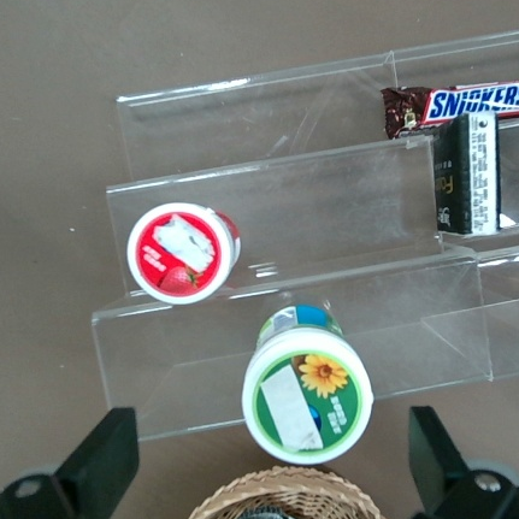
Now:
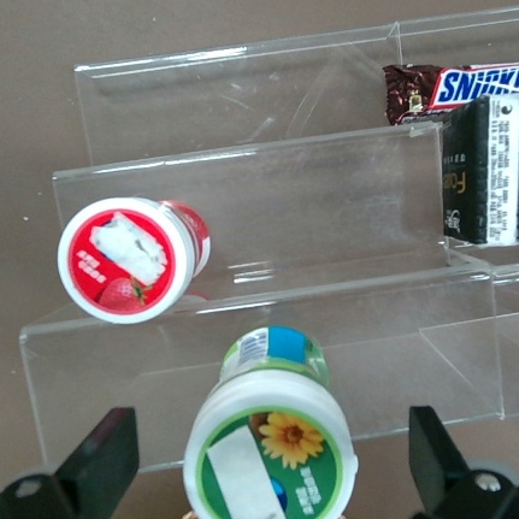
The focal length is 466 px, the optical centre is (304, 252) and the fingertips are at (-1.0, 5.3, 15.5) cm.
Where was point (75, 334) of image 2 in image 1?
[137, 315]
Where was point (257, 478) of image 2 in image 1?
[298, 406]
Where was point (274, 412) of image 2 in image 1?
[310, 354]
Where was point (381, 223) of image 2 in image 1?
[384, 222]
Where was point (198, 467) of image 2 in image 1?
[253, 399]
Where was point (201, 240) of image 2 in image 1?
[234, 239]
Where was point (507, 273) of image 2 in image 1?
[489, 257]
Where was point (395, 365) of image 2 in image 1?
[400, 336]
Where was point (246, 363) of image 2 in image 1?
[281, 328]
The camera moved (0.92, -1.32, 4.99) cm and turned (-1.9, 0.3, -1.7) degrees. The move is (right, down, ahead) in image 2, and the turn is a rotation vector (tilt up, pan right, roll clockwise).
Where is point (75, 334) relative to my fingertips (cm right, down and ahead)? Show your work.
In image 1: (137, 315)
Lens distortion: small
Without the rotation = (137, 315) rotated by (1.9, -0.3, 1.7) degrees = (133, 294)
Parallax in x = 133 − 75 = 58 px
Pixels from centre = 133 − 304 = -171 px
Depth = (focal length × move right − pixels from centre × move ahead) / parallax = (466 × 0.92 − (-171) × 4.99) / 58 = (428.72 − (-853.29)) / 58 = 1282.01 / 58 = 22.1 cm
Right of the camera = (x − centre x) × depth / focal length = (75 − 304) × 22.1 / 466 = -10.9 cm
Down from the camera = (y − centre y) × depth / focal length = (334 − 252) × 22.1 / 466 = 3.9 cm
Offset = (right, down, depth) − fingertips = (-10.9, 3.9, 22.1) − (-1.0, 5.3, 15.5) = (-9.9, -1.4, 6.6) cm
Between the fingers? no
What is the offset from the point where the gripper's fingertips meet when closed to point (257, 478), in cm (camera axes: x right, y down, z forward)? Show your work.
In image 1: (298, 406)
Lens distortion: small
Without the rotation = (298, 406) rotated by (1.9, -0.3, 1.7) degrees = (291, 389)
Parallax in y = 389 − 478 = -89 px
Pixels from centre = 389 − 252 = 137 px
Depth = (focal length × move down − pixels from centre × move ahead) / parallax = (466 × (-1.32) − 137 × 4.99) / (-89) = (-615.12 − 683.63) / (-89) = -1298.75 / (-89) = 14.6 cm
Right of the camera = (x − centre x) × depth / focal length = (257 − 304) × 14.6 / 466 = -1.5 cm
Down from the camera = (y − centre y) × depth / focal length = (478 − 252) × 14.6 / 466 = 7.1 cm
Offset = (right, down, depth) − fingertips = (-1.5, 7.1, 14.6) − (-1.0, 5.3, 15.5) = (-0.5, 1.8, -0.9) cm
Between the fingers? maybe
